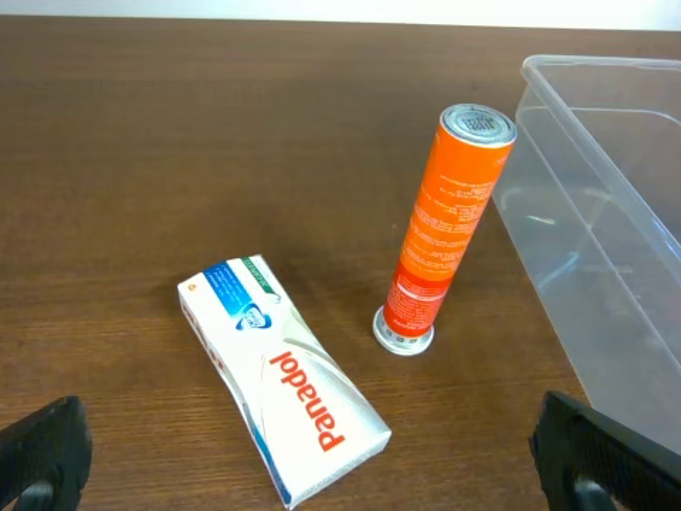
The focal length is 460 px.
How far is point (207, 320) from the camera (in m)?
0.229
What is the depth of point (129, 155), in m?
0.360
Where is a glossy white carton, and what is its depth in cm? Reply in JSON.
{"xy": [283, 382], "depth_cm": 20.7}
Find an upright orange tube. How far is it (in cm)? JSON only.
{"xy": [446, 224], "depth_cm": 18.5}
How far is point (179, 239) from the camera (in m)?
0.304
